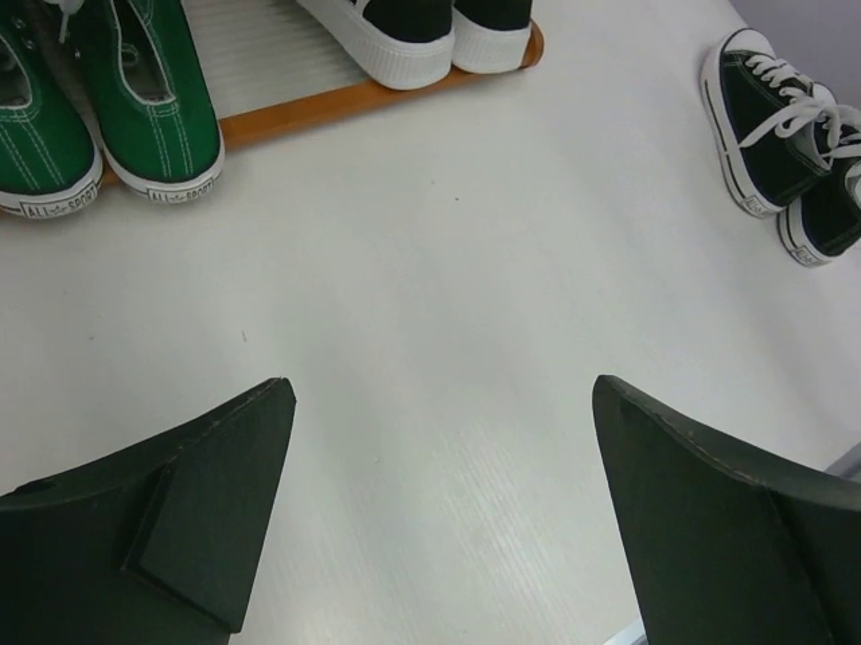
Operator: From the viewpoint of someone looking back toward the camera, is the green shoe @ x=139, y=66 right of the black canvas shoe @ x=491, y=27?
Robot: yes
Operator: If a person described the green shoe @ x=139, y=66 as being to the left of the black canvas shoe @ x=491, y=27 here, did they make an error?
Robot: no
